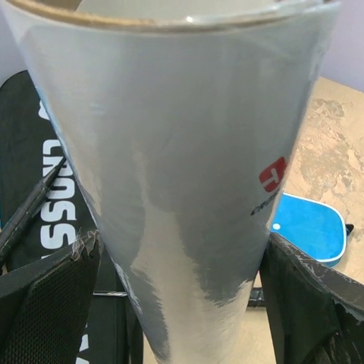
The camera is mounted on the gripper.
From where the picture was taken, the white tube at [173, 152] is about 0.068 meters away.
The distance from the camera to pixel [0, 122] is 0.578 meters.
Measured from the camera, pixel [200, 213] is 0.084 meters away.
